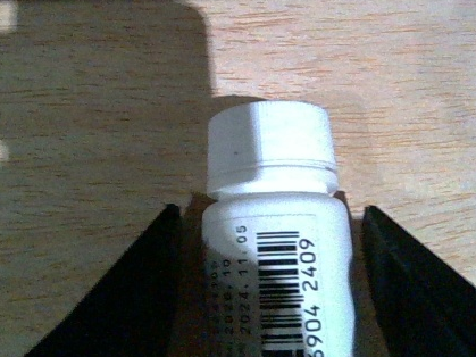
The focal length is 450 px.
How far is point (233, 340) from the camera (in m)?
0.083
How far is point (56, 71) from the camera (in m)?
0.112
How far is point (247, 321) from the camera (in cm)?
8.3
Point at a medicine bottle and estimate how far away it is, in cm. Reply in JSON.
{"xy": [277, 247], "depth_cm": 8.4}
